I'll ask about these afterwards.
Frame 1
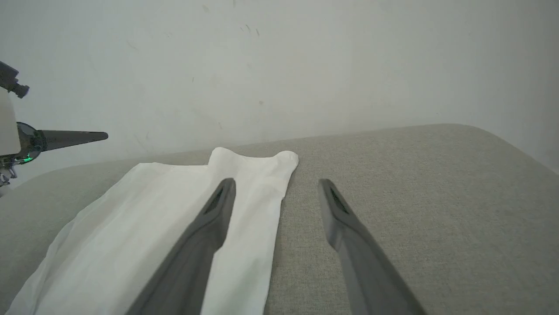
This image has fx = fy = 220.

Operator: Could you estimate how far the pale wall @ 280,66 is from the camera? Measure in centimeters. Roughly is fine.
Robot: 48 centimetres.
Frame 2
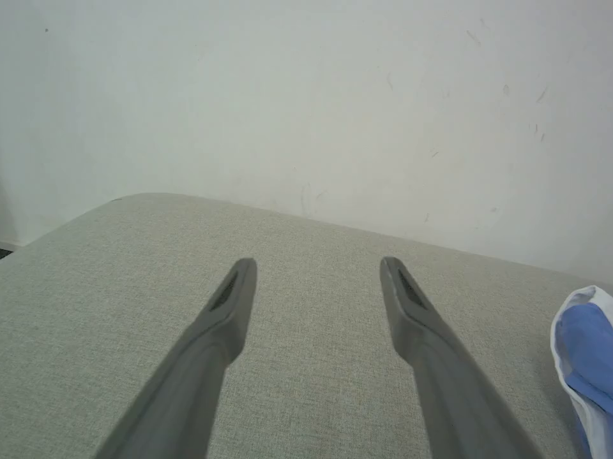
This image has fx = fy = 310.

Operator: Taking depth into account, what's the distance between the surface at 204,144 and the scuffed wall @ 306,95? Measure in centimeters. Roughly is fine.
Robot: 23 centimetres.
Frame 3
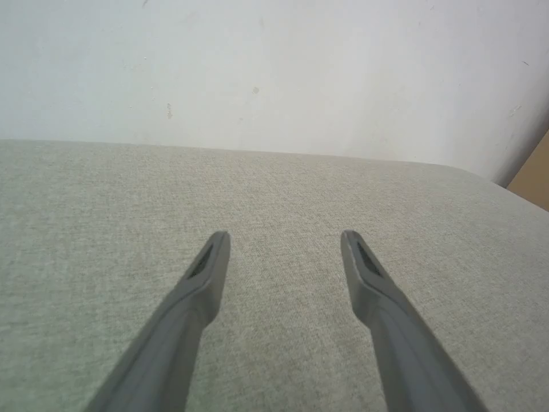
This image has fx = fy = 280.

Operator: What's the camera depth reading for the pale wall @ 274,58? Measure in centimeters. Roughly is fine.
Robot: 41 centimetres.
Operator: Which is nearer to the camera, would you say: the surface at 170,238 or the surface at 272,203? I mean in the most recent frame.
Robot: The surface at 170,238.
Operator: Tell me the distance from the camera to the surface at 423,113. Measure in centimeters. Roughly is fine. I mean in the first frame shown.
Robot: 52 centimetres.
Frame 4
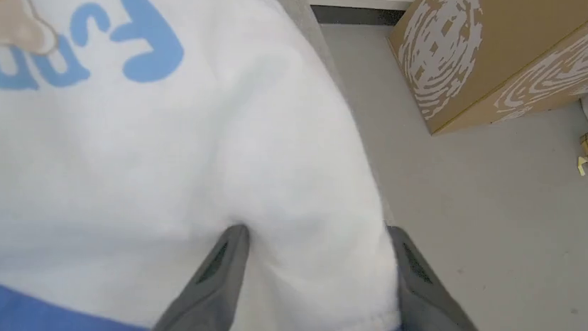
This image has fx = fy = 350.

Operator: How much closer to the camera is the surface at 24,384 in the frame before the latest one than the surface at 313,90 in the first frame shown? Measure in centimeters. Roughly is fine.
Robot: 41 centimetres.
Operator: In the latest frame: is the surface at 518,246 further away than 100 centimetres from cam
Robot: No.
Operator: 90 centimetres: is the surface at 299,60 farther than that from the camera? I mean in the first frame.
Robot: No.
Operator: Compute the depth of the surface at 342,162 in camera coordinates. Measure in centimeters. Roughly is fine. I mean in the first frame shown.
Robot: 33 centimetres.
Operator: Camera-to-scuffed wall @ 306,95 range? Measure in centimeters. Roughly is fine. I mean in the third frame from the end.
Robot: 55 centimetres.
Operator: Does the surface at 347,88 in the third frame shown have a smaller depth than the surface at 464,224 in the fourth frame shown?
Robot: Yes.
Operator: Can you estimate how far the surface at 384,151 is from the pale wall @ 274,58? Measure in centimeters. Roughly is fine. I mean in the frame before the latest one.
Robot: 33 centimetres.
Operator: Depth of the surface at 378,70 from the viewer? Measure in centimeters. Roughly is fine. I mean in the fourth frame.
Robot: 71 centimetres.
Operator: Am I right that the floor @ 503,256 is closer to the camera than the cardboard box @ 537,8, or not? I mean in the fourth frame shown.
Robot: No.
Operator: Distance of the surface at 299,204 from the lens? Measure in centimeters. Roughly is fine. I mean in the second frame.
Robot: 66 centimetres.
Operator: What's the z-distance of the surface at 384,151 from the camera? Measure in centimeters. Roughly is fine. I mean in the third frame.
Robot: 61 centimetres.
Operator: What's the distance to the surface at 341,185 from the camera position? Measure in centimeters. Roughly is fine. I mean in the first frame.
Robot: 28 centimetres.
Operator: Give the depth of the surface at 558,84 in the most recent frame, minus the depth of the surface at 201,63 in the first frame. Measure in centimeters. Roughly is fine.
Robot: 15 centimetres.
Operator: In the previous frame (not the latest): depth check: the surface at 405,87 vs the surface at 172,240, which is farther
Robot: The surface at 405,87.
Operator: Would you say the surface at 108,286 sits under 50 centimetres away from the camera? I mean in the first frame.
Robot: Yes.
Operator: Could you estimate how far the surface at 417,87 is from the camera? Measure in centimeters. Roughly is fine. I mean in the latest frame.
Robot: 68 centimetres.
